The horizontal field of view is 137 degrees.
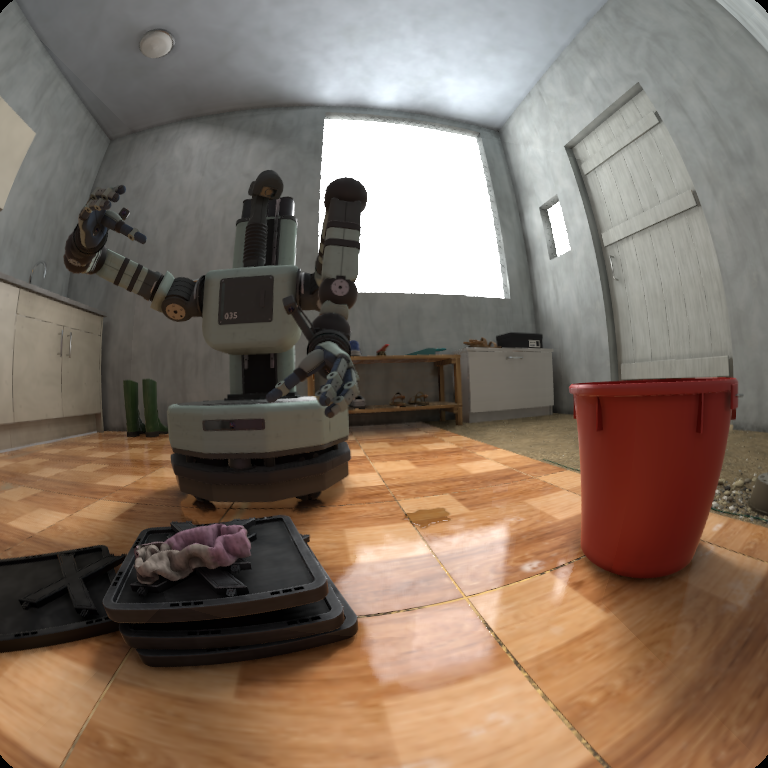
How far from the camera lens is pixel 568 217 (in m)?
1.906

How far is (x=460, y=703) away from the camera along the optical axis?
172 mm

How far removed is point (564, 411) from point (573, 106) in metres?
2.409

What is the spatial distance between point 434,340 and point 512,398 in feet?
2.311

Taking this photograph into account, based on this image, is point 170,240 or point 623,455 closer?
point 623,455

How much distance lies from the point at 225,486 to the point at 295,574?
14.97 inches

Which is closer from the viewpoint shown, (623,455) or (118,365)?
(623,455)

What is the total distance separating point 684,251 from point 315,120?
117.51 inches

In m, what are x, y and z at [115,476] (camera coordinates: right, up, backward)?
(-0.914, -0.315, -0.796)

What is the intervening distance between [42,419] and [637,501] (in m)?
2.535

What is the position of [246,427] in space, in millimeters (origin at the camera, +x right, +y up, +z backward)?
(-282, -89, -616)

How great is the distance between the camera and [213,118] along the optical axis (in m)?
1.983

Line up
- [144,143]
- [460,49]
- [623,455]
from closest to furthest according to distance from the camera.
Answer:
[623,455], [460,49], [144,143]

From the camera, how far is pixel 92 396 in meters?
1.653

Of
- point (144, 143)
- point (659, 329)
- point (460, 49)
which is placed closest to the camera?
point (659, 329)

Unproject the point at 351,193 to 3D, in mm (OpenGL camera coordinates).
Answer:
(-62, 361, -535)

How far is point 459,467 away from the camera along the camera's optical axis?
3.272 ft

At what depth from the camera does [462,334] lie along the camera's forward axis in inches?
93.47

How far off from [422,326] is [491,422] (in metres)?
0.845

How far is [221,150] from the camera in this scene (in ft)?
6.609

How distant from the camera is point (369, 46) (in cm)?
150.5

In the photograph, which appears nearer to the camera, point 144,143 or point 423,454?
point 423,454

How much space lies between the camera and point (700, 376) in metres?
1.091
